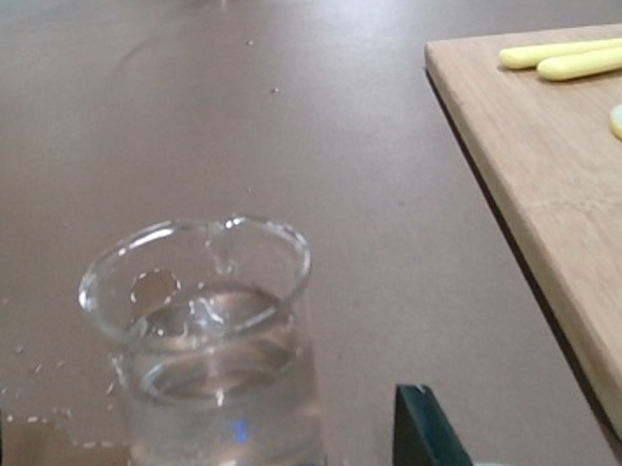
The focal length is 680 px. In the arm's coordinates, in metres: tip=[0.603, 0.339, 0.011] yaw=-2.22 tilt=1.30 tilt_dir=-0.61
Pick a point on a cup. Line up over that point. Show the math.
Cup: pixel (195, 303)
Going straight down, the gripper lands at: (215, 456)
Gap right in the image: about -0.008 m
Gap up in the image: about 0.064 m
Image right, in the arm's axes = (cos(yaw), sin(yaw)) = (cos(-2.22), sin(-2.22)) = (-0.605, -0.797)
Image up, in the arm's axes = (-sin(yaw), cos(yaw)) = (0.797, -0.605)
Move = gap right * image right + gap up * image up = -0.008 * (-0.605, -0.797) + 0.064 * (0.797, -0.605) = (0.056, -0.032) m
Goal = tip + move = (0.603, 0.339) + (0.056, -0.032) = (0.659, 0.307) m
Distance to move = sqrt(0.056^2 + (-0.032)^2) = 0.064 m
Already lined up (within 0.02 m)? 0.064 >= 0.02, so no
